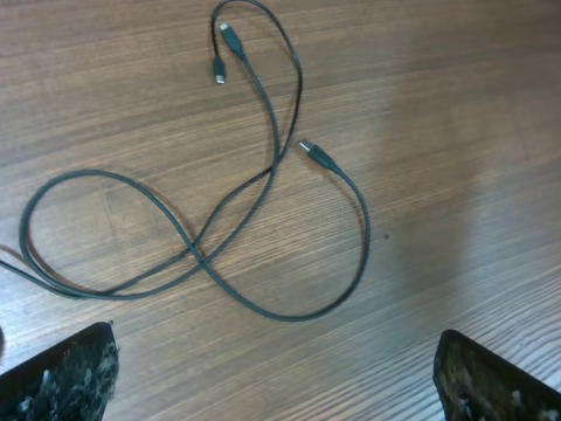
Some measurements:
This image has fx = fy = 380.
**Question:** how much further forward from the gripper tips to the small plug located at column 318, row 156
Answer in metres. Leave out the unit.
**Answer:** 0.293

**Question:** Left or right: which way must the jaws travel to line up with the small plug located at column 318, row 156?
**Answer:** right

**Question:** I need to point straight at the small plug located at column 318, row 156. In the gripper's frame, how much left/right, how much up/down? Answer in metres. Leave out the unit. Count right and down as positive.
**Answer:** (0.037, 0.045)

